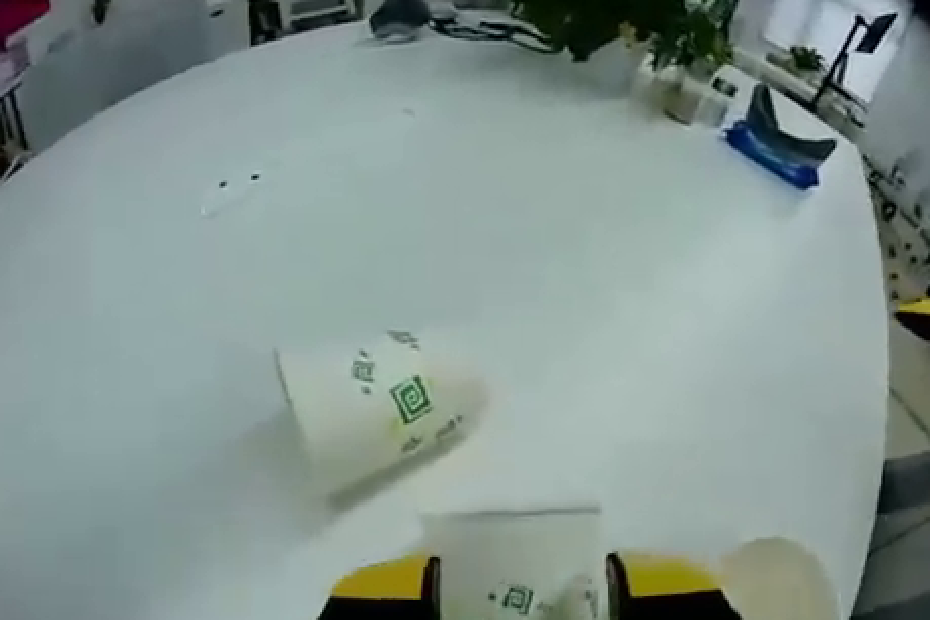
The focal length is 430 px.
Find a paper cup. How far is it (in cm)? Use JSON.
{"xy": [373, 406], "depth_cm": 16.0}
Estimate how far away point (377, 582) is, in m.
0.087
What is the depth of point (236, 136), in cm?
36.2
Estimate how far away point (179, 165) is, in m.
0.320
